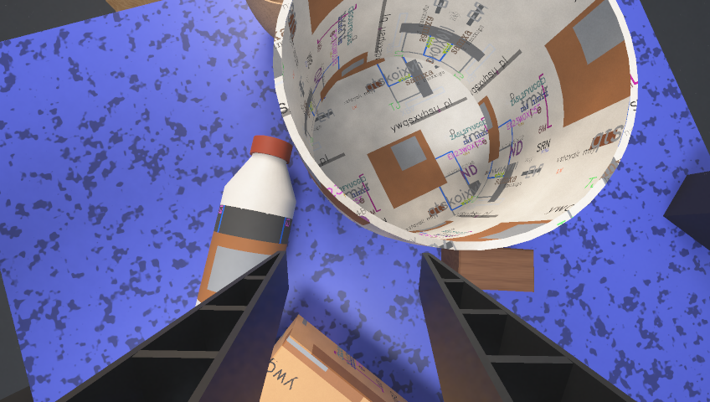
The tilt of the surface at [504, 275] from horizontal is 0°.
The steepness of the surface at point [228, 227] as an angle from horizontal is 24°.
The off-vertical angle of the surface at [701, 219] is 0°.
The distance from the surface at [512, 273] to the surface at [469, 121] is 13.3 cm.
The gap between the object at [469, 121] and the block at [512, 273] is 1.0 cm.
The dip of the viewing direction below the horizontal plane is 82°.
